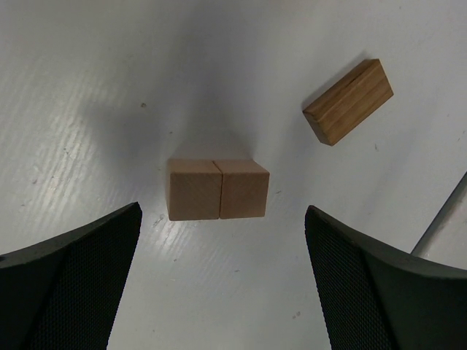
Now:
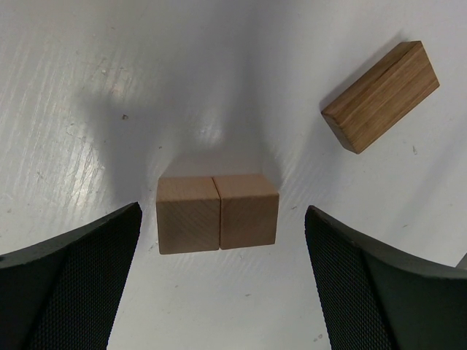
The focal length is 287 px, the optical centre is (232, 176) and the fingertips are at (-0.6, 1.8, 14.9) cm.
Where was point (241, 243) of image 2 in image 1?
[237, 214]
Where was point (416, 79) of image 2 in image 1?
[376, 88]
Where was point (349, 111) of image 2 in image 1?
[325, 110]
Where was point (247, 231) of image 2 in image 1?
[243, 203]
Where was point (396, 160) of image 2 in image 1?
[361, 155]
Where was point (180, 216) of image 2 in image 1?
[189, 187]
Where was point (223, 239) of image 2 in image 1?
[222, 209]
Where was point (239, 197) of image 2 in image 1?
[237, 173]
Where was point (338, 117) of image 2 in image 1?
[316, 114]
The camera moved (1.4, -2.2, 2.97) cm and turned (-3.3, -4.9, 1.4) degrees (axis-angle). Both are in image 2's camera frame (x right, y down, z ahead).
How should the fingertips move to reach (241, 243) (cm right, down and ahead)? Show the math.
Same point in image 1: (237, 214)
Lens distortion: small
Without the rotation = (237, 214) rotated by (3.3, 4.9, -1.4) degrees = (262, 197)
Disparity in y = 197 − 243 = -46 px
Pixels from centre = 197 − 176 = 21 px
Depth = (focal length × move down − pixels from centre × move ahead) ÷ disparity = (287 × (-2.2) − 21 × 2.97) ÷ (-46) = (-631.4 − 62.37) ÷ (-46) = -693.77 ÷ (-46) = 15.1 cm
Right of the camera = (x − centre x) × depth ÷ focal length = (241 − 232) × 15.1 ÷ 287 = 0.5 cm
Down from the camera = (y − centre y) × depth ÷ focal length = (243 − 176) × 15.1 ÷ 287 = 3.5 cm
Offset = (right, down, depth) − fingertips = (0.5, 3.5, 15.1) − (-0.6, 1.8, 14.9) = (1.1, 1.7, 0.2) cm
Is that point where the fingertips would close? maybe
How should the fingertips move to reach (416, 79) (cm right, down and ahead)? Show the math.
Same point in image 1: (376, 88)
Lens distortion: small
Without the rotation = (376, 88) rotated by (3.3, 4.9, -1.4) degrees = (409, 61)
Disparity in y = 61 − 79 = -18 px
Pixels from centre = 61 − 176 = -115 px
Depth = (focal length × move down − pixels from centre × move ahead) ÷ disparity = (287 × (-2.2) − (-115) × 2.97) ÷ (-18) = (-631.4 − (-341.55)) ÷ (-18) = -289.85 ÷ (-18) = 16.1 cm
Right of the camera ≈ 10.5 cm
Down from the camera ≈ -5.5 cm
Offset = (right, down, depth) − fingertips = (10.5, -5.5, 16.1) − (-0.6, 1.8, 14.9) = (11.1, -7.3, 1.2) cm
Is that point where the fingertips would close? no
